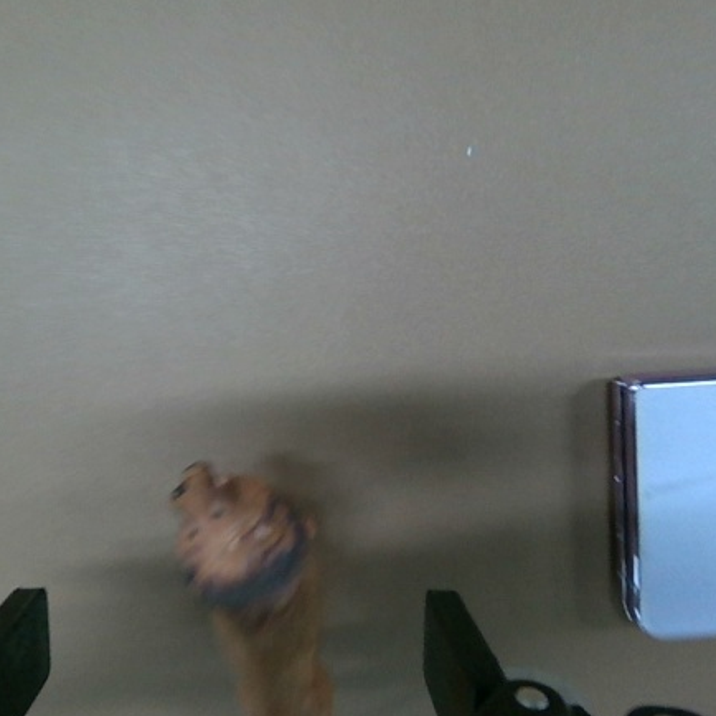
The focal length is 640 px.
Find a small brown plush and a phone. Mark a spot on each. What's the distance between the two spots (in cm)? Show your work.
Small brown plush: at (243, 546), depth ~ 16.9 cm
Phone: at (705, 446), depth ~ 20.7 cm
Difference in the image plane ~ 15.0 cm
Depth difference = 20.7 - 16.9 = 3.8 cm
Straight-line distance = sqrt(difference in the image plane**2 + depth difference**2) = sqrt(15.0**2 + 3.8**2) = 15.5 cm
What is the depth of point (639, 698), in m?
0.23
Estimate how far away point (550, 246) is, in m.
0.22
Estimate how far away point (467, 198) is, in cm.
21.8
